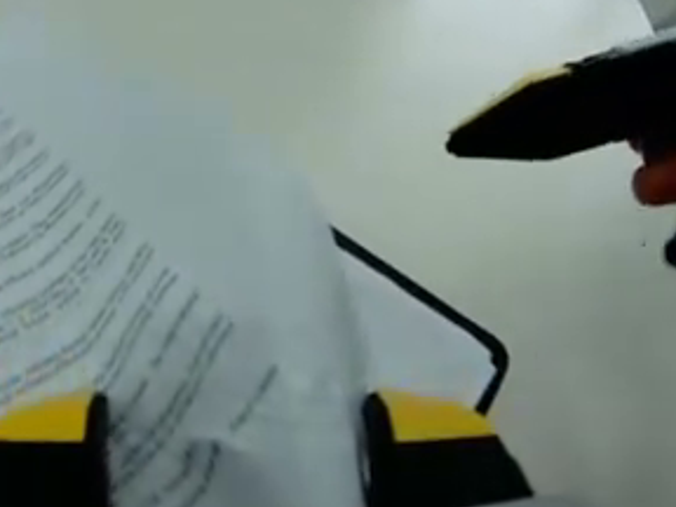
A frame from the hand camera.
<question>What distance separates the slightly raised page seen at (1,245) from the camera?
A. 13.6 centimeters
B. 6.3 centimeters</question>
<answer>A</answer>
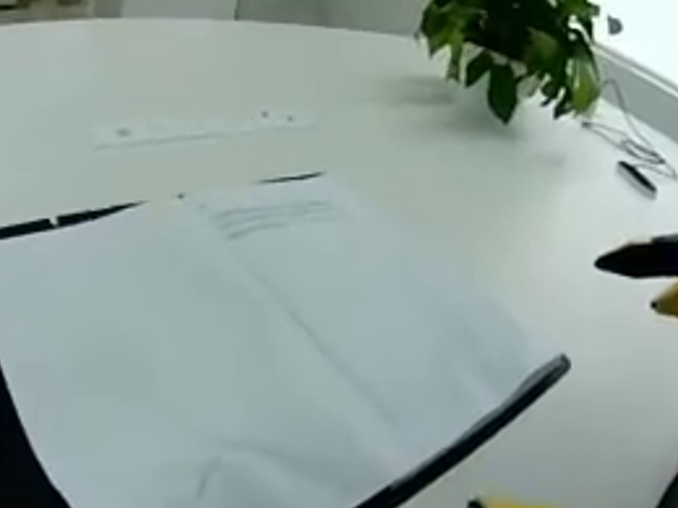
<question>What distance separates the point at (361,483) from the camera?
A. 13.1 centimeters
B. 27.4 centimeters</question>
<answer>B</answer>
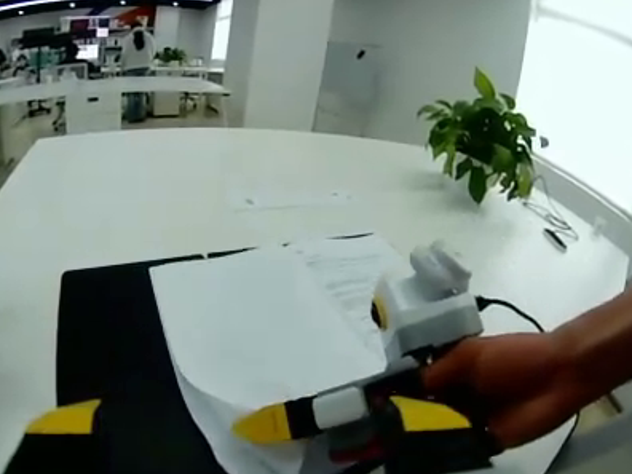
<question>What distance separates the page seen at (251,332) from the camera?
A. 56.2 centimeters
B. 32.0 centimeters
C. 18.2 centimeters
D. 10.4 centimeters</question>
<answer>B</answer>
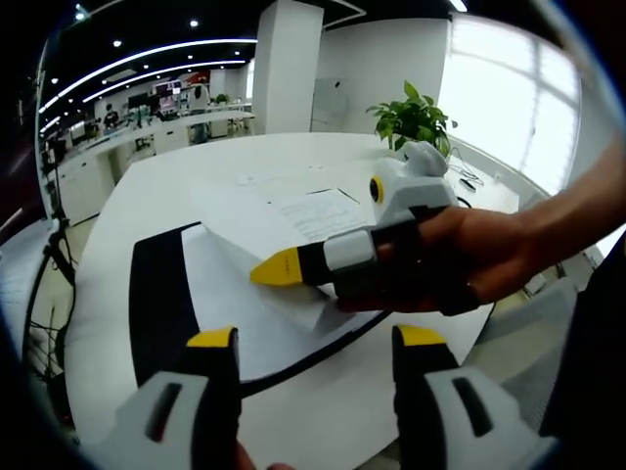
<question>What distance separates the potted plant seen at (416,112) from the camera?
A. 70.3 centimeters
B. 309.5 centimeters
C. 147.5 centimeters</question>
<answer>A</answer>
